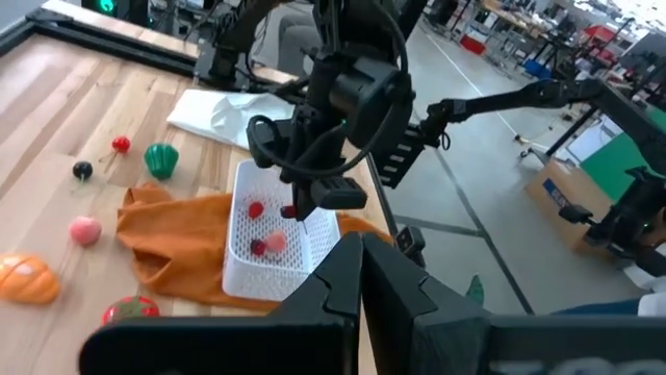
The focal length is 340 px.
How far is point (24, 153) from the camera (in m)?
0.472
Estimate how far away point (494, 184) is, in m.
3.170
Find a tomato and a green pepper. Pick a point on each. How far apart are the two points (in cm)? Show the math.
Tomato: at (135, 306), depth ≈ 34.7 cm
Green pepper: at (160, 156), depth ≈ 52.2 cm
Gap in the image plane ≈ 18.5 cm
Depth gap = 52.2 - 34.7 = 17.5 cm
Distance = √(gap in the image plane² + depth gap²) = √(18.5² + 17.5²) = 25.5 cm
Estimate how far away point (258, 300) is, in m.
0.444
